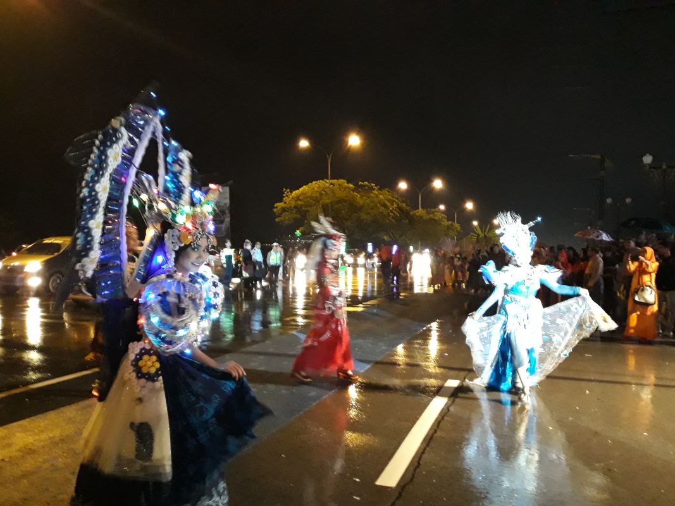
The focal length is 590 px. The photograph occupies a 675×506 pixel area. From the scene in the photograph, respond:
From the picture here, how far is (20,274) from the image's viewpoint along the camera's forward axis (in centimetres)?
1718

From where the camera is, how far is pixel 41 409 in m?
6.03

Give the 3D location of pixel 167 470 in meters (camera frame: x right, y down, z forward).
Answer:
(-1.01, 1.28, 3.50)

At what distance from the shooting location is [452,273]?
24919mm

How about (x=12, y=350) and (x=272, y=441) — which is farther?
(x=12, y=350)

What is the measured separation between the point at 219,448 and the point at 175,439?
0.28 metres

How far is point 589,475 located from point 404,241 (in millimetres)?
56088

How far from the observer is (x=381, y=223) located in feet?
148

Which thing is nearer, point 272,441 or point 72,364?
point 272,441

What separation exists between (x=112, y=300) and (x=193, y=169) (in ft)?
3.51

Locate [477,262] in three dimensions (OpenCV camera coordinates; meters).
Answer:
(5.36, 0.35, 22.66)

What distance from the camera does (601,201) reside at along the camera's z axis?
27.2m

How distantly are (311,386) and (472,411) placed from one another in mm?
1927

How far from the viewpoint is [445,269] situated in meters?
25.0

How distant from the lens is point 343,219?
4153 centimetres

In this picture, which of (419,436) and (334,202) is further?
(334,202)

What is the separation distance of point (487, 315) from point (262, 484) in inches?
455

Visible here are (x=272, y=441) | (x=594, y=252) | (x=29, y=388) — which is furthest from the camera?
(x=594, y=252)

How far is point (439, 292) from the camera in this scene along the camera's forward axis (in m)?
21.9

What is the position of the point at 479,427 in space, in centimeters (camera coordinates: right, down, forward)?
(136, 168, 570)

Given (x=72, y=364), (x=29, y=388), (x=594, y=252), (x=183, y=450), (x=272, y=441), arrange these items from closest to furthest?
(x=183, y=450), (x=272, y=441), (x=29, y=388), (x=72, y=364), (x=594, y=252)

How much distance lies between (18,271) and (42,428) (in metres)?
13.6

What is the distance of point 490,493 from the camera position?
13.8ft
